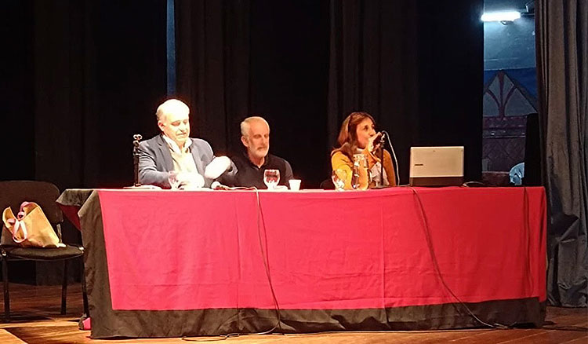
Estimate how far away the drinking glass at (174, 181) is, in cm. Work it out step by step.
Endpoints: (172, 170), (175, 189)
Physical span ≈ 8.9 cm
Span in pixels = sqrt((175 - 172)^2 + (189 - 170)^2) = 19 px
Focal length ≈ 920 px
Distance from the camera = focal length * physical span / span in pixels = 920 * 8.9 / 19 = 430.9 cm
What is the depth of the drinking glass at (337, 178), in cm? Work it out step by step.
Endpoints: (337, 169), (339, 190)
Physical span ≈ 10.4 cm
Span in pixels = sqrt((339 - 337)^2 + (190 - 169)^2) = 21 px
Distance from the camera = focal length * physical span / span in pixels = 920 * 10.4 / 21 = 455.6 cm
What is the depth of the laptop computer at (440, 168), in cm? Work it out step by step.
Endpoints: (409, 166), (464, 166)
Physical span ≈ 26.4 cm
Span in pixels = 464 - 409 = 55 px
Distance from the camera = focal length * physical span / span in pixels = 920 * 26.4 / 55 = 441.6 cm
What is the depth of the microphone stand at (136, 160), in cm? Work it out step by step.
Endpoints: (137, 133), (134, 186)
Physical span ≈ 24.5 cm
Span in pixels = sqrt((137 - 134)^2 + (186 - 133)^2) = 53 px
Distance from the camera = focal length * physical span / span in pixels = 920 * 24.5 / 53 = 425.3 cm
